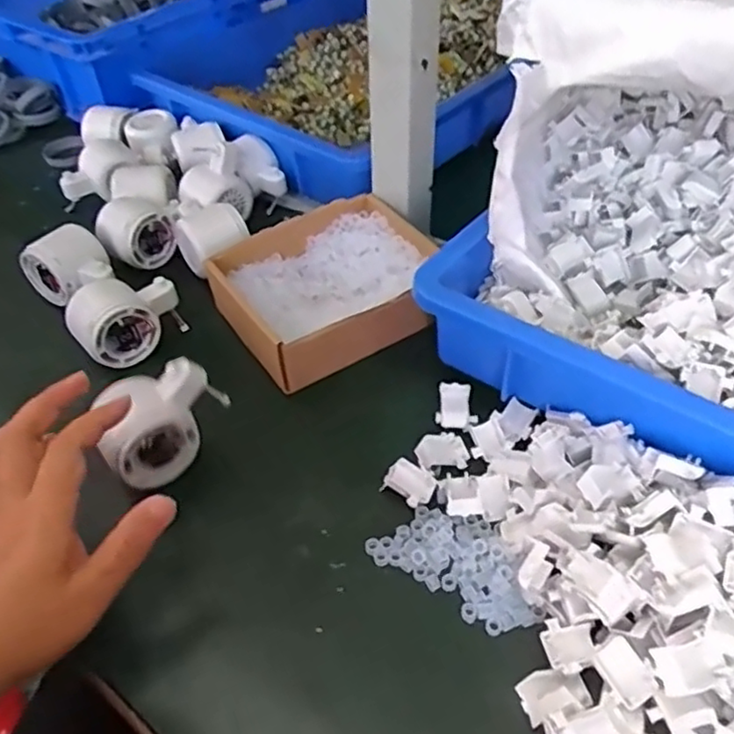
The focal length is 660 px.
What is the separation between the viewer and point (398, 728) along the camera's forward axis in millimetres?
337

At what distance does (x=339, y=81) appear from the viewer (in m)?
0.828

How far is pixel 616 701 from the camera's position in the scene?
32.2 centimetres

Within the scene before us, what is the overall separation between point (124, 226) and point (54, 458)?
305 millimetres

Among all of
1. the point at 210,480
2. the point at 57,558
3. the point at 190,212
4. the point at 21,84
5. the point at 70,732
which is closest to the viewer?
the point at 57,558

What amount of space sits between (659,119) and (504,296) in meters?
0.225

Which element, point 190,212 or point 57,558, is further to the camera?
point 190,212

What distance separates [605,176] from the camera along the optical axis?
0.520 metres

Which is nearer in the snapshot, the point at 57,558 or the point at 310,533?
the point at 57,558

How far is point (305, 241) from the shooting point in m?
0.580

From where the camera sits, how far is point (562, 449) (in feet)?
1.373

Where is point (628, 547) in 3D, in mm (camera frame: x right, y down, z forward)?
(144, 100, 362)

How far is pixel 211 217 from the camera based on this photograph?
1.945 ft

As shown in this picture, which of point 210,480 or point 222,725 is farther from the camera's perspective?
point 210,480

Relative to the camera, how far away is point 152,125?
726 mm

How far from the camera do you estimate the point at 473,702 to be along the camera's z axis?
0.343 m

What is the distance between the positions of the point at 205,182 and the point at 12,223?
25.8cm

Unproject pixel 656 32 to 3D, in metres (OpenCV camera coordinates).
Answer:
(0.159, -0.184, 0.360)

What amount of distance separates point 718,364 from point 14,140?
2.651 ft

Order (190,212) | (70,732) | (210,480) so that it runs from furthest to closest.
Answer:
1. (190,212)
2. (70,732)
3. (210,480)

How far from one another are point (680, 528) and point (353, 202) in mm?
378

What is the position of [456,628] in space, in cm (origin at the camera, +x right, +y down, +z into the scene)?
(5.1, 14.8, 37.2)

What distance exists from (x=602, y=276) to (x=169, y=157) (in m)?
0.478
